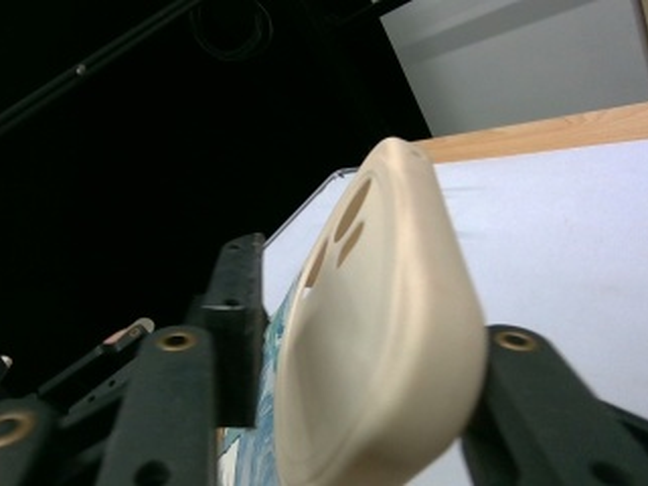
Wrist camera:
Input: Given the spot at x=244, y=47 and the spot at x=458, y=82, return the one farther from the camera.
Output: the spot at x=458, y=82
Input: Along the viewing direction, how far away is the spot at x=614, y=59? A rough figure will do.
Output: 1.3 meters
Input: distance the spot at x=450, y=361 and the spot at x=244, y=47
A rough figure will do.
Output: 1.2 meters
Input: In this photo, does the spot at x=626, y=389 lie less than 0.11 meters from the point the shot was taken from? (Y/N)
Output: N
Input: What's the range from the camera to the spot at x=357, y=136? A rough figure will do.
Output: 1.4 meters
